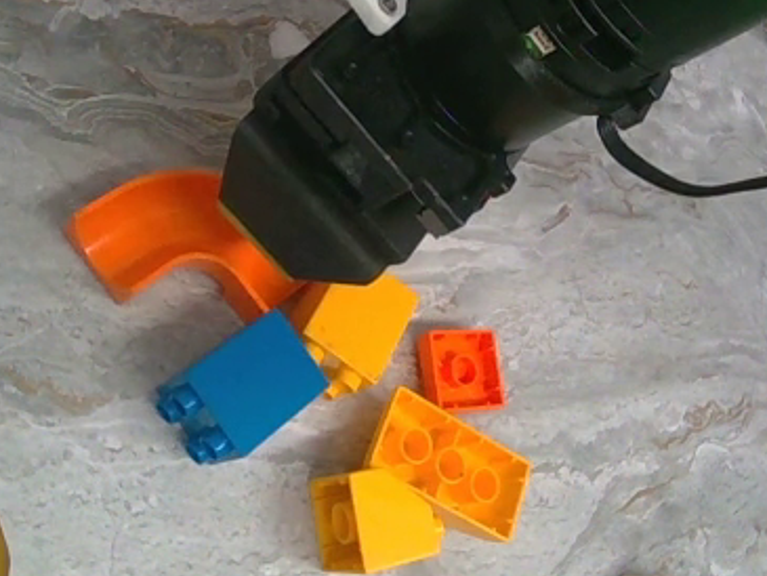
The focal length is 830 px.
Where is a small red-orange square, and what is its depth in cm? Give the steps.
Pixel: (459, 360)
Edge pixels: (457, 331), (464, 410)
Span in the image = √((464 − 457)² + (410 − 331)²) = 79 px
True span ≈ 3.1 cm
Distance = focal length × true span ÷ span in the image = 830 × 3.1 ÷ 79 = 32.6 cm
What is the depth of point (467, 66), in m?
0.208
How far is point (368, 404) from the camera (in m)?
0.311
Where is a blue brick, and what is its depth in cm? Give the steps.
Pixel: (230, 402)
Edge pixels: (186, 432), (305, 350)
Span in the image = √((305 − 186)² + (432 − 350)²) = 145 px
True span ≈ 4.5 cm
Distance = focal length × true span ÷ span in the image = 830 × 4.5 ÷ 145 = 25.8 cm
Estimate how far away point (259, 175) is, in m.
0.239
